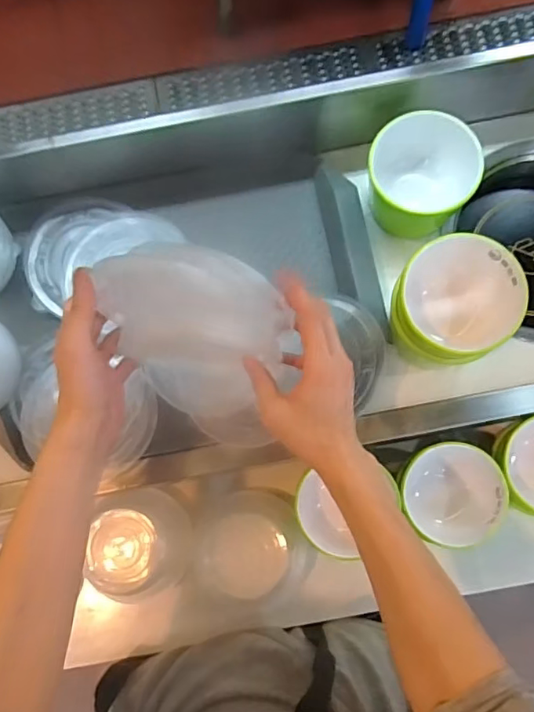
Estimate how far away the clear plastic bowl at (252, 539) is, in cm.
60.2
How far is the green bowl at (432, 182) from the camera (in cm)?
54.6
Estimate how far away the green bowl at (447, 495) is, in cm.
58.0
